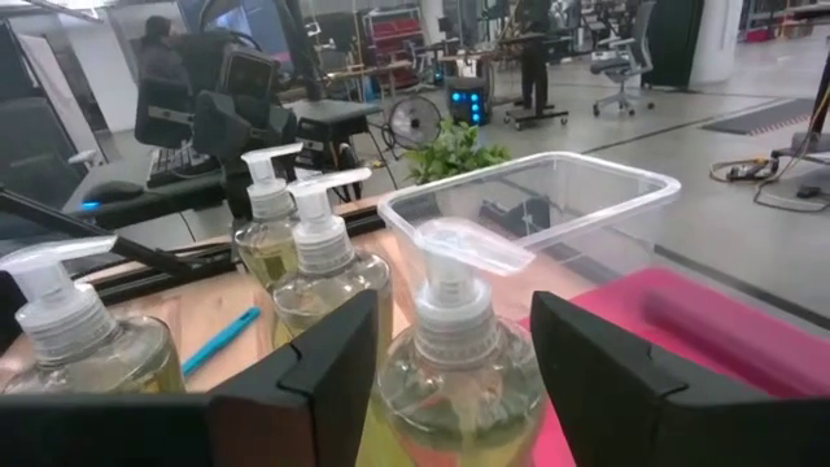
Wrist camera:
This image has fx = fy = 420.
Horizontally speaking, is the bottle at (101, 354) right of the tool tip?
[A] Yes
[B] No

B

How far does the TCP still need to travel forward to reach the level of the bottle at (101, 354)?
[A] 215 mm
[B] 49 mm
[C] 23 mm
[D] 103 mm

B

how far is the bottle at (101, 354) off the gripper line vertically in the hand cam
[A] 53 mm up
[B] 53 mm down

B

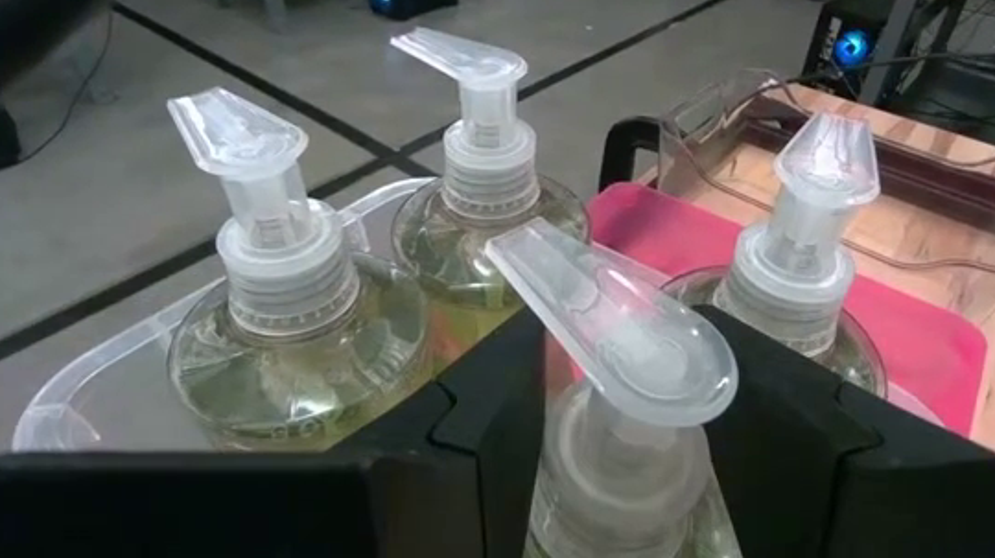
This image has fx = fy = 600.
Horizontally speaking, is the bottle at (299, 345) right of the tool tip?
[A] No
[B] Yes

A

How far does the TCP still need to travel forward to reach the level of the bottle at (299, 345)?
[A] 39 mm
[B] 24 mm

B

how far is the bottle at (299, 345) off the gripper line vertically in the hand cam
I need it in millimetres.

16 mm down

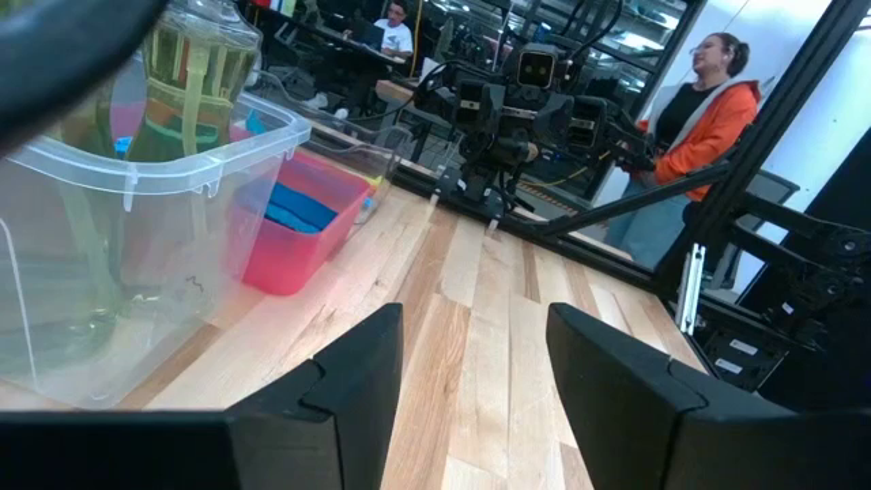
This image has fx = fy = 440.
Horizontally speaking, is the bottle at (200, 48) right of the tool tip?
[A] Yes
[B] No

B

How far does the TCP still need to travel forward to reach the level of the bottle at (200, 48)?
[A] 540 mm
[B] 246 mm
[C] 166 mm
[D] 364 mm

C

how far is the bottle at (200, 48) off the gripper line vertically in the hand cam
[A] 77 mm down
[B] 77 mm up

B

